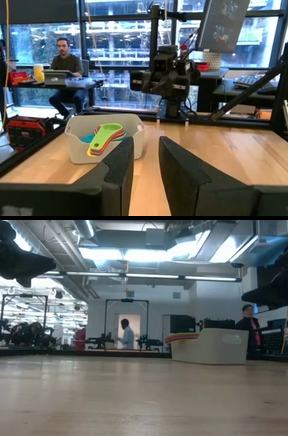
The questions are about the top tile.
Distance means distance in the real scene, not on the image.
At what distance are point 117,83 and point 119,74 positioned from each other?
0.506 ft

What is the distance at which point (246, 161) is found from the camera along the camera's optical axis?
0.505 m

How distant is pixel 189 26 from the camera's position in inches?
122.17

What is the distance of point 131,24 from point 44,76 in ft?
5.339

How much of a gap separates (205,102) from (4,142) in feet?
8.325

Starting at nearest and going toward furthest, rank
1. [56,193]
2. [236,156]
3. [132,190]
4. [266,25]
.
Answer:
[56,193]
[132,190]
[236,156]
[266,25]

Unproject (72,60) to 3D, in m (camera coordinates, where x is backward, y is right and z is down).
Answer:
(-2.479, -0.942, -0.618)

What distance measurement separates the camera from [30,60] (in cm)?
337.5

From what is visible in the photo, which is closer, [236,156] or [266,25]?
[236,156]

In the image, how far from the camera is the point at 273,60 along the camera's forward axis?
3429mm

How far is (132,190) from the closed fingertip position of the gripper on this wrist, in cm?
30.4

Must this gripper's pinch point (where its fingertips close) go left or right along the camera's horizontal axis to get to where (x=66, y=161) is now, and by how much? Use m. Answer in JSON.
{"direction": "left", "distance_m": 0.194}

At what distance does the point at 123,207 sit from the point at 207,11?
3.894 ft

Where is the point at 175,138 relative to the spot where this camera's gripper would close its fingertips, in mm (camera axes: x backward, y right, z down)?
(-511, 99, 77)

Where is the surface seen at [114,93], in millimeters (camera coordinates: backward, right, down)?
(-3318, -506, -252)

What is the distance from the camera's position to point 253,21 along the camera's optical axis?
333.8 centimetres

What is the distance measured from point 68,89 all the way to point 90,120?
1.635 meters

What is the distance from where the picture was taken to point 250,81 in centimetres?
123.2

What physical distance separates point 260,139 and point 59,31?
347.2 centimetres

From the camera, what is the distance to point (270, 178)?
43.6cm

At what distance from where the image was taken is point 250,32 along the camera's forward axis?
132.83 inches

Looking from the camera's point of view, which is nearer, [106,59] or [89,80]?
[89,80]

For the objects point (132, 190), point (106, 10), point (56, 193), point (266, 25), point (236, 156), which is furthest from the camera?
point (266, 25)

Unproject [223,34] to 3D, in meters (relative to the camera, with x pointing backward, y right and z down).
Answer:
(-1.245, 0.487, -0.450)

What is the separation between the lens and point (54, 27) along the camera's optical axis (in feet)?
10.563

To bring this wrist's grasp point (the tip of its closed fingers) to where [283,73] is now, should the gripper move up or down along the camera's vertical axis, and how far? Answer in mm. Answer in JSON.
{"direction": "up", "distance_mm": 133}

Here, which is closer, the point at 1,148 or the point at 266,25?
the point at 1,148
